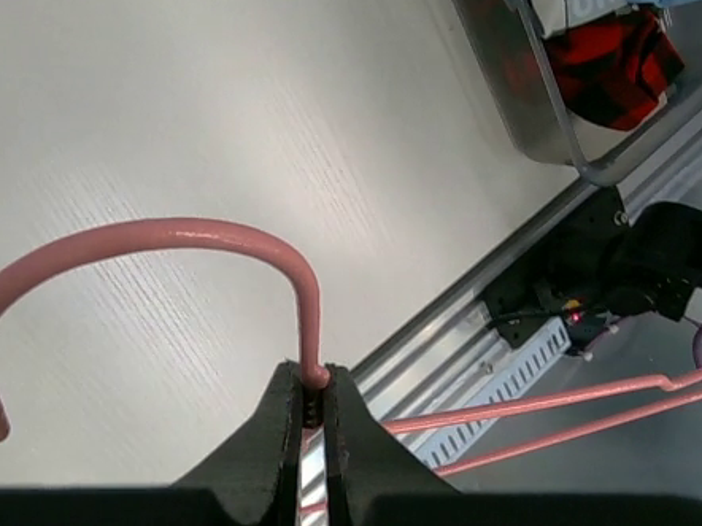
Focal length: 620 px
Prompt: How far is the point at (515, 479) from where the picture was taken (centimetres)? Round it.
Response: ~61 cm

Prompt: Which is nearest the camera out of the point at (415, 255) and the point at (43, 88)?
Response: the point at (43, 88)

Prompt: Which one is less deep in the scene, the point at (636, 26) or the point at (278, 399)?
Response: the point at (278, 399)

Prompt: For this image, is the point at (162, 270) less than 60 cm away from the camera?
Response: yes

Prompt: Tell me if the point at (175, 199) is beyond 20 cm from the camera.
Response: yes

